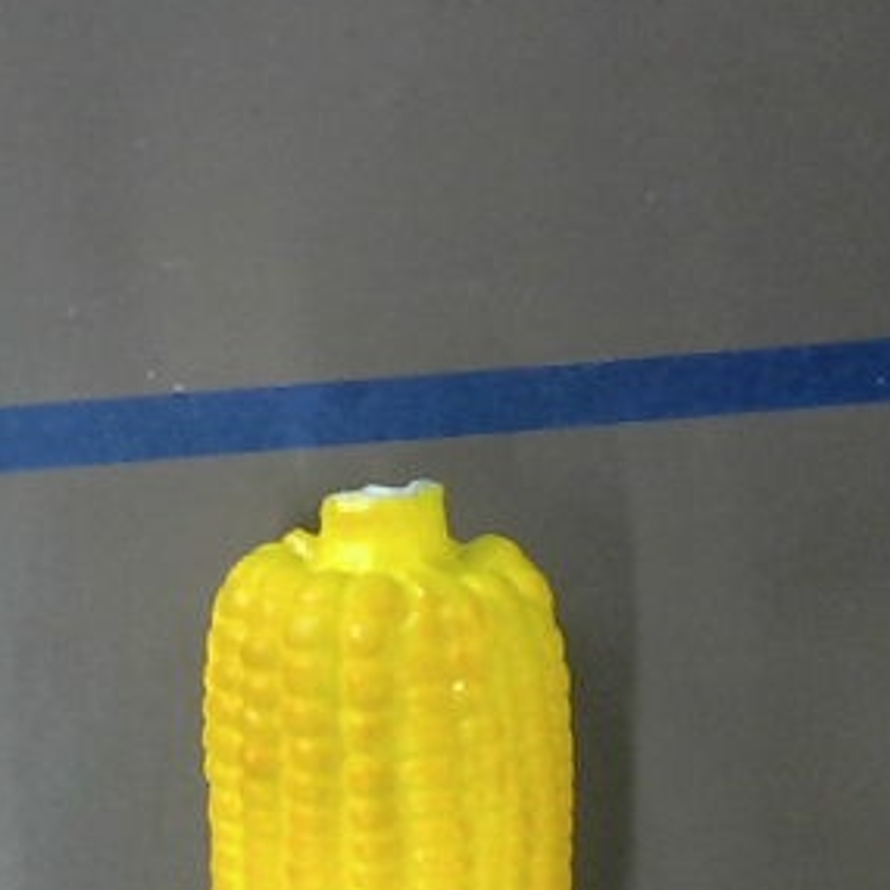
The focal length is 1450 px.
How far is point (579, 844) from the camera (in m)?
0.233
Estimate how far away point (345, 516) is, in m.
0.197
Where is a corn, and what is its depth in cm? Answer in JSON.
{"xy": [388, 744], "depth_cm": 18.5}
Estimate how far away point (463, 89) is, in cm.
21.8
